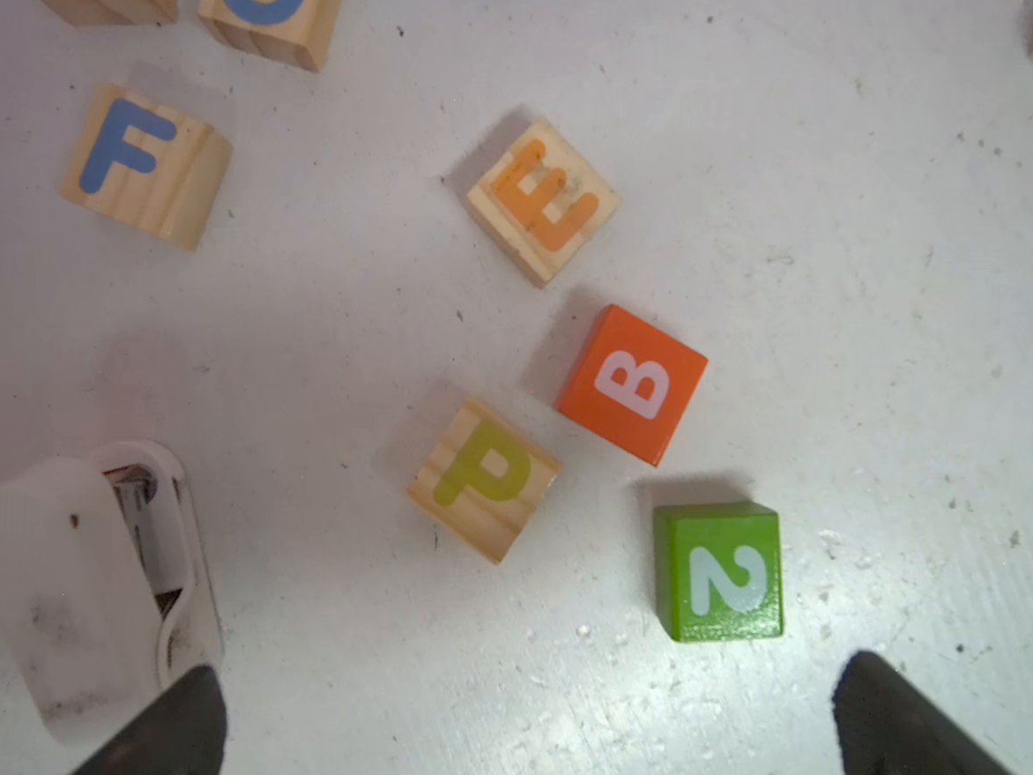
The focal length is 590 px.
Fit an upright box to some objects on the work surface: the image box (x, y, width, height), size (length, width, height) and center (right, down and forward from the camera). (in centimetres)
1. wooden letter block: [61, 85, 171, 166]; [3.3, 2.9, 1.5]; [-9.5, -5.3, 15.3] cm

